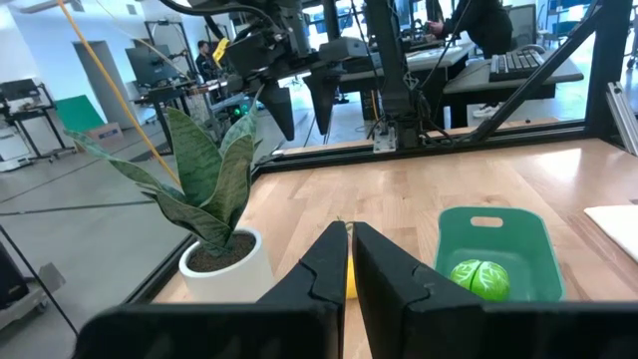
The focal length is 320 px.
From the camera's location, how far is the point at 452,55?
1.117m

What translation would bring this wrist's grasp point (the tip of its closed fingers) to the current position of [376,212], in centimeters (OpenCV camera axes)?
(7.9, 3.0, 42.0)

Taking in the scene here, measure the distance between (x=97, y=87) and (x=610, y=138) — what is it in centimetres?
672.3

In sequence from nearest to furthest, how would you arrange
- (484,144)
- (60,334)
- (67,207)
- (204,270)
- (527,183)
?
(204,270), (527,183), (484,144), (60,334), (67,207)

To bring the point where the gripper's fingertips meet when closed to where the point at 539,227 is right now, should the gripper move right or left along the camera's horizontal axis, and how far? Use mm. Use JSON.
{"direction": "right", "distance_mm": 216}

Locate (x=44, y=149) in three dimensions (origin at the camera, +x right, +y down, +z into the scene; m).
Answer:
(-4.401, -0.537, 5.065)

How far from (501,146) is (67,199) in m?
4.523

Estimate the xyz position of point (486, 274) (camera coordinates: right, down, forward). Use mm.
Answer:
(155, 86, 300)

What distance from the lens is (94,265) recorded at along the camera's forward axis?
7.253 ft

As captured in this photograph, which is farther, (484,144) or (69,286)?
(69,286)

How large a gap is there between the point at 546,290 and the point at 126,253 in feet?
8.537

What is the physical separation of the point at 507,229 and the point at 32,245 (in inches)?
141.15

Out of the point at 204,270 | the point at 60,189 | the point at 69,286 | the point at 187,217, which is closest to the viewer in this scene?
the point at 187,217

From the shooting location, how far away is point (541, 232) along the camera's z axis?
12.81 inches

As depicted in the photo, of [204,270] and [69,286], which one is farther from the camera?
[69,286]

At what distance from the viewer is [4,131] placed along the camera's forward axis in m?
4.704

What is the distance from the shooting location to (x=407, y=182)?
60.5 centimetres

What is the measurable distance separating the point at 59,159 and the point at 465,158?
6.547m

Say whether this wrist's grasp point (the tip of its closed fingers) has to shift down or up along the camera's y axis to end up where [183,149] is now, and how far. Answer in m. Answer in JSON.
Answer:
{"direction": "up", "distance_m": 0.049}

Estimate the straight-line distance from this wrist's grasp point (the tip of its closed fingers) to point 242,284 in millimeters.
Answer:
260

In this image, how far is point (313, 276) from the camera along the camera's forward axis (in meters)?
0.068

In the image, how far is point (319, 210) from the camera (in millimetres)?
569

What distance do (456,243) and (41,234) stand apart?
368.9 centimetres

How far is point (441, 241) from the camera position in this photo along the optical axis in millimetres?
376

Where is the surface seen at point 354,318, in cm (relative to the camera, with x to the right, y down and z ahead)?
(3.4, 14.2, 33.6)

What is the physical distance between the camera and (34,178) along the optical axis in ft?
14.889

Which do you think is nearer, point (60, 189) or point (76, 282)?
point (76, 282)
